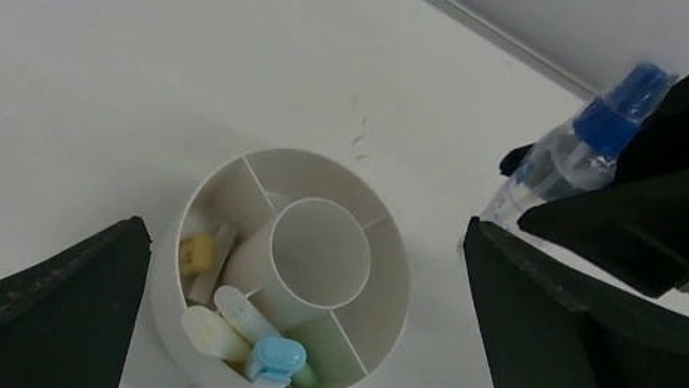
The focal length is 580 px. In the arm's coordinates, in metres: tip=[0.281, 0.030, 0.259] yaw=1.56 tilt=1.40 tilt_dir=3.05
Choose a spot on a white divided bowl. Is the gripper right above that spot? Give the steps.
White divided bowl: pixel (330, 339)
Spot straight below the gripper: (121, 381)
Gap right in the image ≈ 0.097 m
Gap up in the image ≈ 0.017 m
Image right, in the arm's axes = (cos(yaw), sin(yaw)) = (cos(1.56), sin(1.56)) = (0.011, 1.000)
Image up, in the arm's axes = (-sin(yaw), cos(yaw)) = (-1.000, 0.011)
Move = gap right · image right + gap up · image up = 0.097 · (0.011, 1.000) + 0.017 · (-1.000, 0.011) = (-0.016, 0.097) m
New position = tip + move = (0.281, 0.030) + (-0.016, 0.097) = (0.265, 0.127) m
Distance to move = √((-0.016)² + 0.097²) = 0.098 m
Lined up (within 0.02 m)? 0.098 ≥ 0.02, so no
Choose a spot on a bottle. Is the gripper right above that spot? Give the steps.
Bottle: pixel (570, 161)
Spot straight below the gripper: (121, 381)
Gap right in the image ≈ 0.128 m
Gap up in the image ≈ 0.061 m
Image right, in the arm's axes = (cos(yaw), sin(yaw)) = (cos(1.56), sin(1.56)) = (0.011, 1.000)
Image up, in the arm's axes = (-sin(yaw), cos(yaw)) = (-1.000, 0.011)
Move = gap right · image right + gap up · image up = 0.128 · (0.011, 1.000) + 0.061 · (-1.000, 0.011) = (-0.060, 0.129) m
New position = tip + move = (0.281, 0.030) + (-0.060, 0.129) = (0.221, 0.159) m
Distance to move = √((-0.060)² + 0.129²) = 0.142 m
Lined up (within 0.02 m)? 0.142 ≥ 0.02, so no
